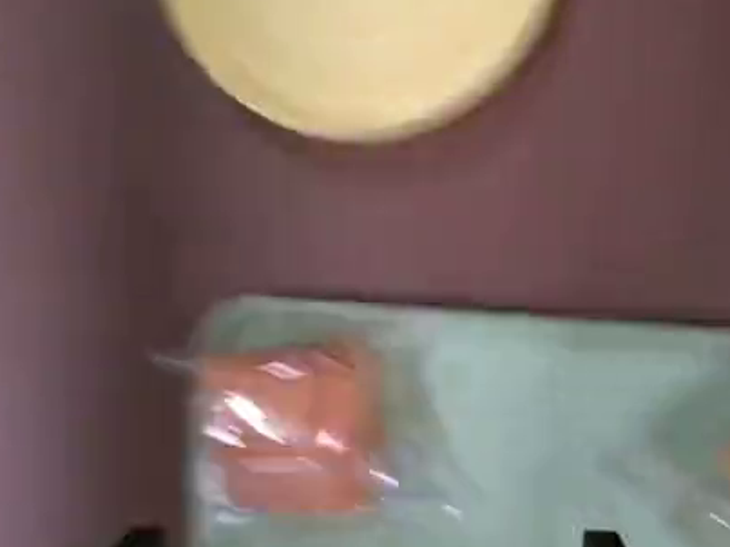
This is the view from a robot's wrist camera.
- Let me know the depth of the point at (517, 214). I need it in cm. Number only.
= 34.0
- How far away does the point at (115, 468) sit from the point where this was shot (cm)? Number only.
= 38.5
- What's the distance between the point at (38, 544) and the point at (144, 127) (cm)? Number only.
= 23.7
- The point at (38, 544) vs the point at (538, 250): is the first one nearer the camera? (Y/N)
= N
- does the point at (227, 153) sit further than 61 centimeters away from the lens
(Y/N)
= N
